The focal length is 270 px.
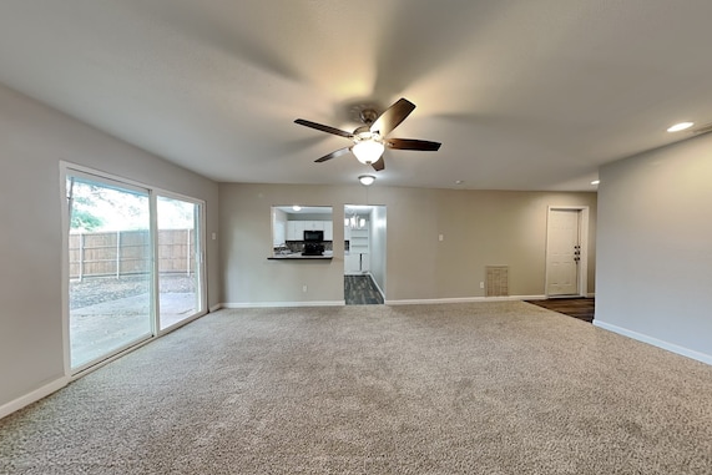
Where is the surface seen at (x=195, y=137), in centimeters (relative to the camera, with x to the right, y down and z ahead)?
(-166, -103, 290)

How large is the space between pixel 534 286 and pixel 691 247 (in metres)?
2.98

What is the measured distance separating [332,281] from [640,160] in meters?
4.88

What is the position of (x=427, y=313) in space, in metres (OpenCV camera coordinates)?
(1.26, 1.34, 4.55)

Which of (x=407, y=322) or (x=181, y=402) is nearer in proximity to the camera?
(x=181, y=402)

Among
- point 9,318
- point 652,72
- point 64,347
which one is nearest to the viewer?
point 652,72

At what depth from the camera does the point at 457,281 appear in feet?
17.8

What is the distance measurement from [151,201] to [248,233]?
5.89ft

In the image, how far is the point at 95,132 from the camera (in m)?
2.74

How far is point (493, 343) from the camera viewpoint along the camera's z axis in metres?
3.14

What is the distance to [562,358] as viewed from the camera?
8.83 feet

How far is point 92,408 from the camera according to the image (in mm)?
2058

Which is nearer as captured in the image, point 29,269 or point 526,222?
point 29,269

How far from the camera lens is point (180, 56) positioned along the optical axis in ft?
5.44

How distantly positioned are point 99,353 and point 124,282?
2.51ft

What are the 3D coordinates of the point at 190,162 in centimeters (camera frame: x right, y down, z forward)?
(-226, -101, 383)

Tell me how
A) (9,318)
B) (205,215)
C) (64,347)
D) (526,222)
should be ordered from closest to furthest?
(9,318), (64,347), (205,215), (526,222)

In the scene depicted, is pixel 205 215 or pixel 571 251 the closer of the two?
pixel 205 215

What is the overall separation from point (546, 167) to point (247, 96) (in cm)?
399

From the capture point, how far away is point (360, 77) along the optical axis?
1.77 meters

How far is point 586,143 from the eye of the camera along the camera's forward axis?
2871mm

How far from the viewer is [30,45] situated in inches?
63.4

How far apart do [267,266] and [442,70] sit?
14.6 ft
